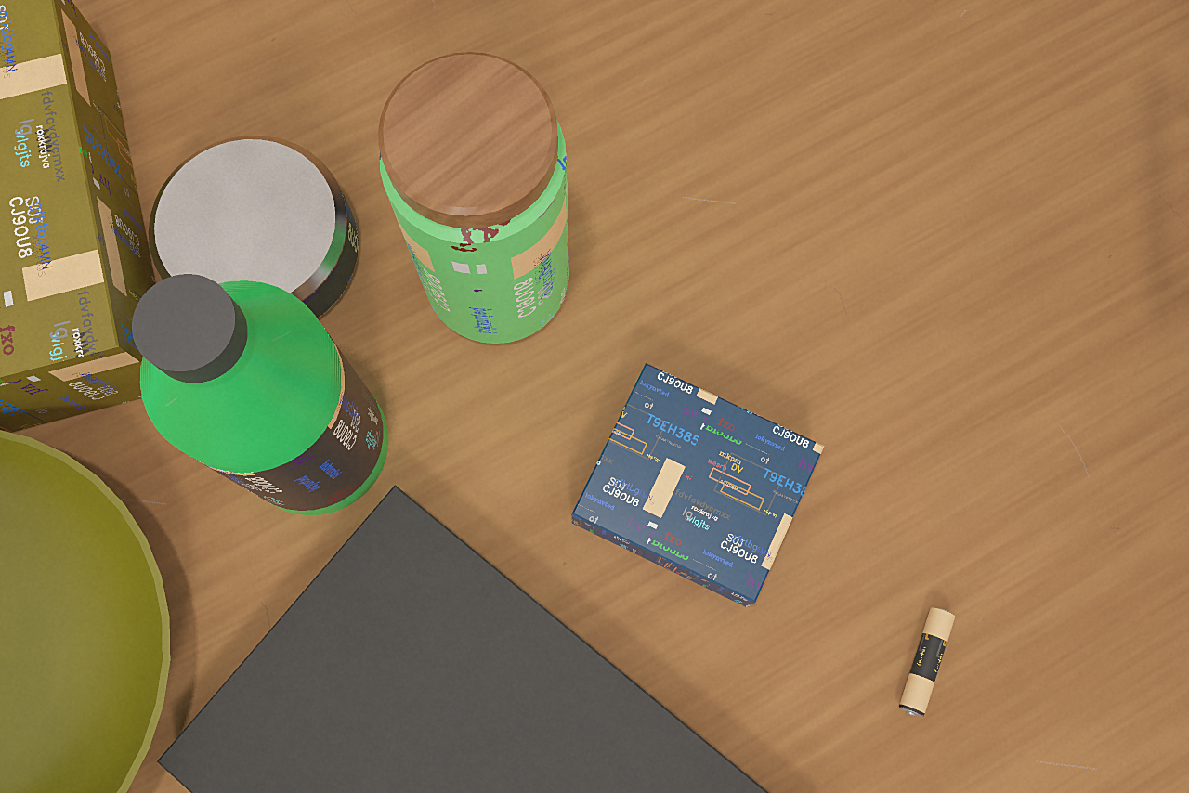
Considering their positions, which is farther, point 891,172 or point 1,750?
point 891,172

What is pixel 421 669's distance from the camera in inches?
17.80

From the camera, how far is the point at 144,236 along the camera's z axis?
20.37 inches

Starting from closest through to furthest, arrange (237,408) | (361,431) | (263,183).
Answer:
(237,408) → (361,431) → (263,183)

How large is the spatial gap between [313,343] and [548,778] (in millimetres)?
194

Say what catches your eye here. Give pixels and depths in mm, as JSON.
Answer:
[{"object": "battery", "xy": [927, 662], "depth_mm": 469}, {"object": "bottle", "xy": [258, 392], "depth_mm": 359}]

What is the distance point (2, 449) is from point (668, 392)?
0.899 feet

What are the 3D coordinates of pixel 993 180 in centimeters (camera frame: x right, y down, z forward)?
(18.7, -10.1, 53.4)

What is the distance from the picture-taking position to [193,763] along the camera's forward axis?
44.2cm

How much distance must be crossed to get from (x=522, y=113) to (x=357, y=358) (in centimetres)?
17.0

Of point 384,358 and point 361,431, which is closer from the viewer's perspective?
point 361,431

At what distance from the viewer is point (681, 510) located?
46.5 cm

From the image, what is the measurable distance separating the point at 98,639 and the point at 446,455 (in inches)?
6.35

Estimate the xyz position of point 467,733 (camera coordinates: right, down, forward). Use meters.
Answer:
(-0.050, 0.132, 0.446)

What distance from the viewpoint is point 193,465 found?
49.6 centimetres

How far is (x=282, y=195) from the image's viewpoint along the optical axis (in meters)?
0.490

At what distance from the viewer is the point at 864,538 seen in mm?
492

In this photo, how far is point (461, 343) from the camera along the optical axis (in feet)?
1.676
